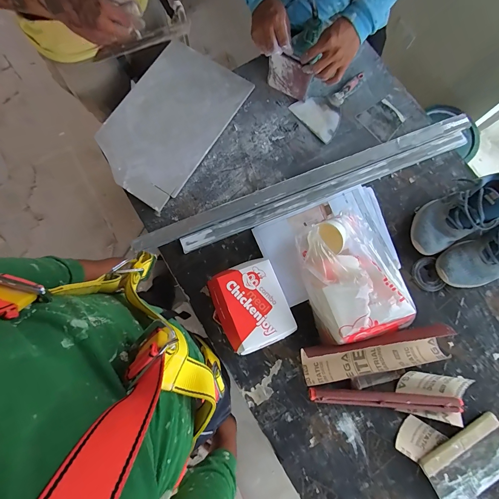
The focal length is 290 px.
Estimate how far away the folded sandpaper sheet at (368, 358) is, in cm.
61.2
